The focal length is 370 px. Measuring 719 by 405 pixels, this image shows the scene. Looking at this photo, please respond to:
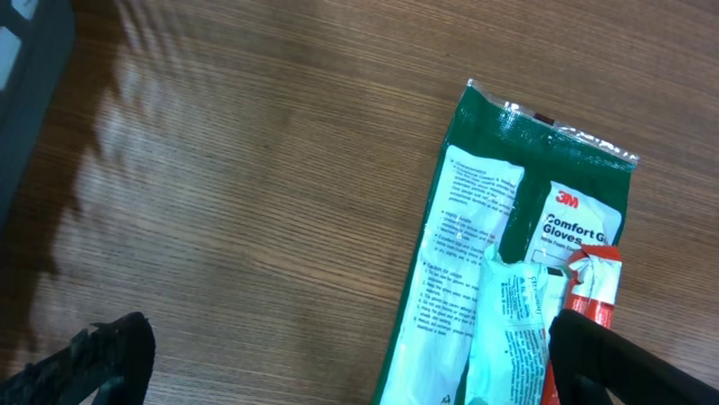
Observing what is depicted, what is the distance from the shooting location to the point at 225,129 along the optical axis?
0.229 metres

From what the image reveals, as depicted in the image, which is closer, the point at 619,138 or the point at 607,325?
the point at 607,325

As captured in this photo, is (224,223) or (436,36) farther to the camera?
(436,36)

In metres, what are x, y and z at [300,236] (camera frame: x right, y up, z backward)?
(-0.037, -0.021, -0.226)

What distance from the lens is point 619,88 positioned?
276mm

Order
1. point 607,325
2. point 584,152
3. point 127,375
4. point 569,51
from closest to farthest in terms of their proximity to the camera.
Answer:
point 127,375
point 607,325
point 584,152
point 569,51

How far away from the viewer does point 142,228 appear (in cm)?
21.4

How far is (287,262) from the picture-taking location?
0.223 metres

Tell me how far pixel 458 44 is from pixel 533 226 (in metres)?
0.139

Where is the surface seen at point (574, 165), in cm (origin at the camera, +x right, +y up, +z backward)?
(14.6, 2.6, -24.7)

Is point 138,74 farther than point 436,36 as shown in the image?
No

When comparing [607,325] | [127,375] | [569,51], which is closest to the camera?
[127,375]

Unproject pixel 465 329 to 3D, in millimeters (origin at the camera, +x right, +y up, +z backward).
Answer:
(62, -74, -215)

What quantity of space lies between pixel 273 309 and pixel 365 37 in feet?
0.624

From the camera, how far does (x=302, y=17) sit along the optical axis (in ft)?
0.814

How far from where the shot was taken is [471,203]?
227 millimetres

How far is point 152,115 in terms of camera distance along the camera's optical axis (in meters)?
0.224

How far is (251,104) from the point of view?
0.768ft

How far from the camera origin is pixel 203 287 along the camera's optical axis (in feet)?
0.704

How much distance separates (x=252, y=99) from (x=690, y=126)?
0.329m

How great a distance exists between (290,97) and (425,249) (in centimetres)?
13.0

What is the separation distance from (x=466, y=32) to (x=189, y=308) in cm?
26.3

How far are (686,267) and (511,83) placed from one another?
0.605 feet
